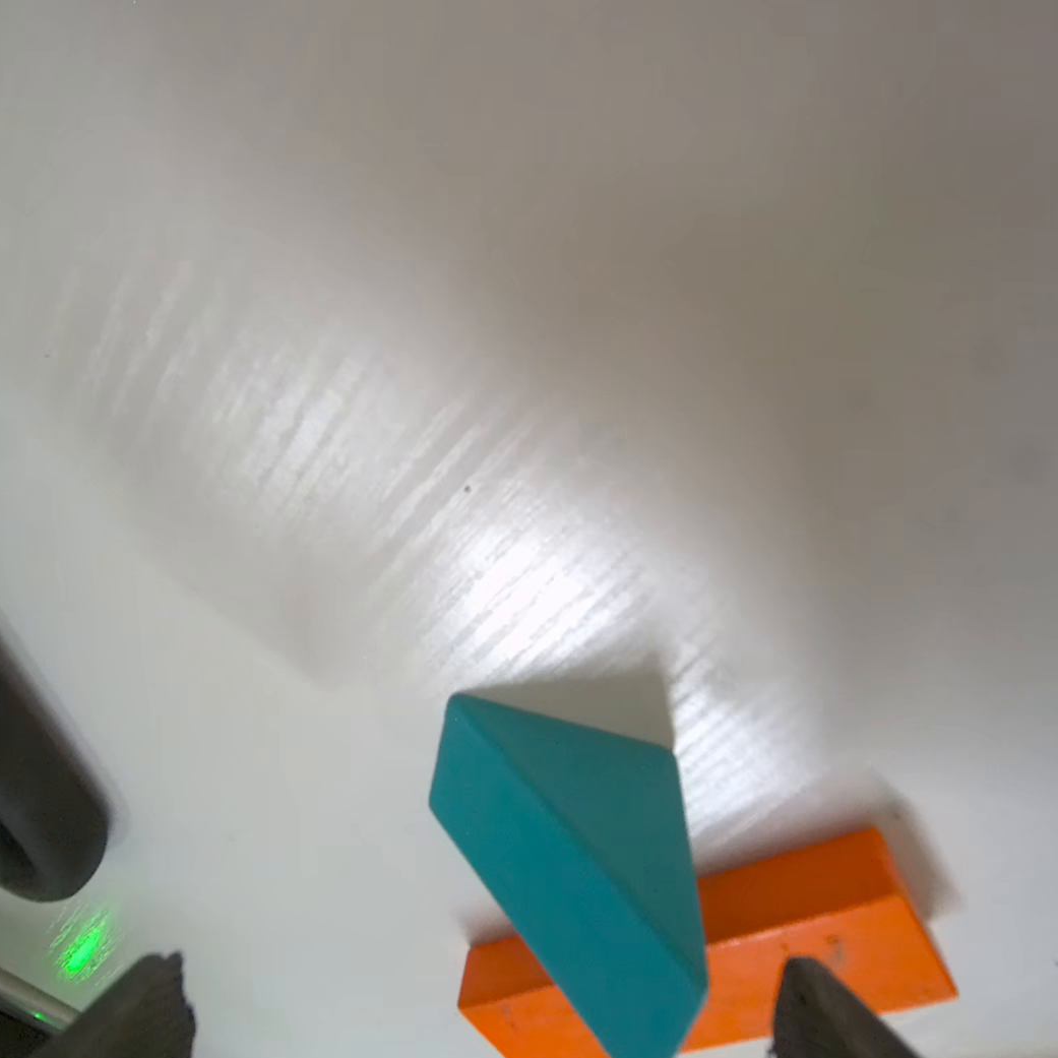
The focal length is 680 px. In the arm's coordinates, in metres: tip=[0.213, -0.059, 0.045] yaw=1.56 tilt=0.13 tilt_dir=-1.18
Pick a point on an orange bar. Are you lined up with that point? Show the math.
Orange bar: pixel (822, 904)
Spot straight below the gripper: (493, 869)
Gap right in the image ≈ 0.055 m
Gap up in the image ≈ -0.005 m
Image right, in the arm's axes = (cos(yaw), sin(yaw)) = (cos(1.56), sin(1.56)) = (0.011, 1.000)
Image up, in the arm's axes = (-sin(yaw), cos(yaw)) = (-1.000, 0.011)
Move = gap right × image right + gap up × image up = 0.055 × (0.011, 1.000) + (-0.005) × (-1.000, 0.011) = (0.006, 0.055) m
New position = tip + move = (0.213, -0.059) + (0.006, 0.055) = (0.219, -0.004) m
Distance to move = √(0.006² + 0.055²) = 0.055 m
Lined up (within 0.02 m)? 0.055 ≥ 0.02, so no
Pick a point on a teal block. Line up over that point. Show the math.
Teal block: pixel (558, 802)
Spot straight below the gripper: (493, 869)
Gap right in the image ≈ 0.010 m
Gap up in the image ≈ 0.015 m
Image right, in the arm's axes = (cos(yaw), sin(yaw)) = (cos(1.56), sin(1.56)) = (0.011, 1.000)
Image up, in the arm's axes = (-sin(yaw), cos(yaw)) = (-1.000, 0.011)
Move = gap right × image right + gap up × image up = 0.010 × (0.011, 1.000) + 0.015 × (-1.000, 0.011) = (-0.015, 0.010) m
New position = tip + move = (0.213, -0.059) + (-0.015, 0.010) = (0.198, -0.049) m
Distance to move = √((-0.015)² + 0.010²) = 0.018 m
Already lined up (within 0.02 m)? 0.018 < 0.02, so yes
